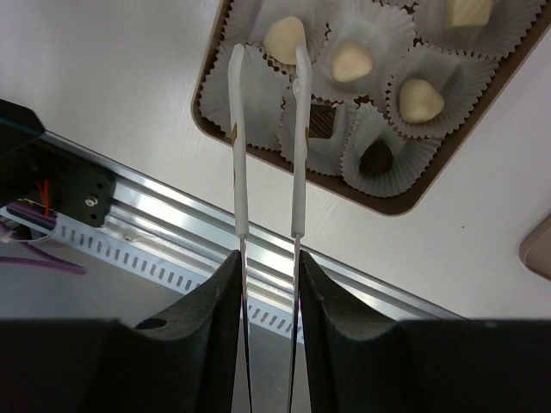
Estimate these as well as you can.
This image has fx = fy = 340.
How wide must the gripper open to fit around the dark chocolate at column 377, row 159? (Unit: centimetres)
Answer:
Probably around 2.8 centimetres.
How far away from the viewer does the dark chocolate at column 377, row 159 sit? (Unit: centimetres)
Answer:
I'd estimate 27.5 centimetres.
